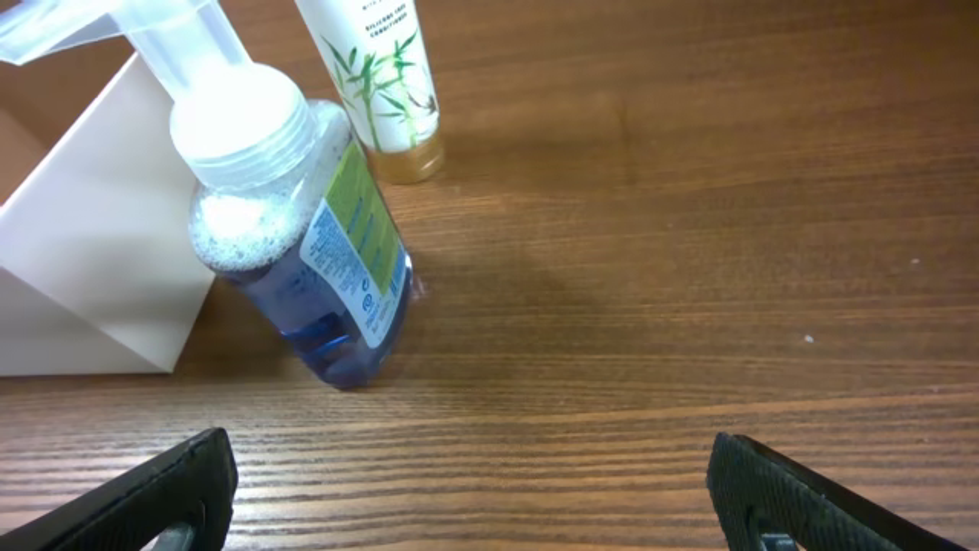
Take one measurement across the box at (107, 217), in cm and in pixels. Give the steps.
True size ~ 13.8 cm
Opposite edges: (107, 86), (107, 372)
Size in the image = 372 - 86 = 286 px
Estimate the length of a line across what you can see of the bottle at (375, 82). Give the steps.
True size ~ 4.9 cm
Opposite edges: (342, 98), (425, 59)
Size in the image = sqrt((425 - 342)**2 + (98 - 59)**2) = 92 px
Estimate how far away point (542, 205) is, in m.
0.28
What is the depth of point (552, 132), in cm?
31.5
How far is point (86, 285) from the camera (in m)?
0.20
